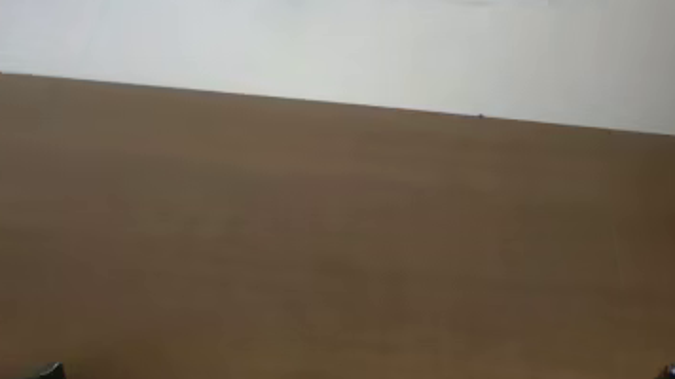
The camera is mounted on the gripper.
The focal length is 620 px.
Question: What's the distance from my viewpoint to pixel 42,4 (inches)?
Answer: ~24 inches

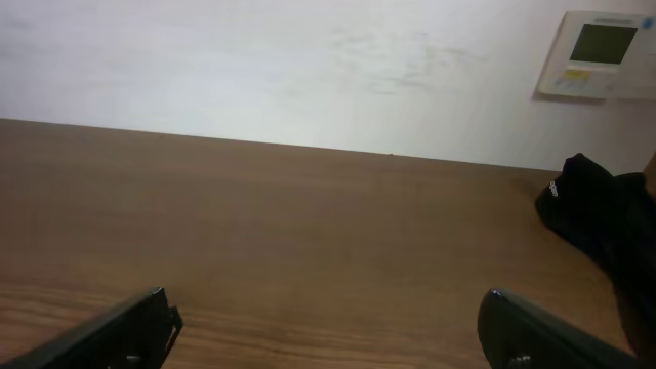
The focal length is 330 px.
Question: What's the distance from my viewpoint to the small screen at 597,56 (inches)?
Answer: ~21 inches

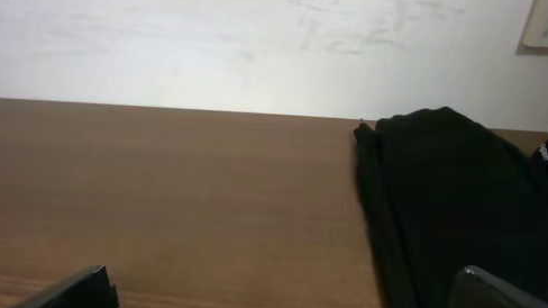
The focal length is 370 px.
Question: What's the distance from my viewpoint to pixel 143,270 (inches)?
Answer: ~13 inches

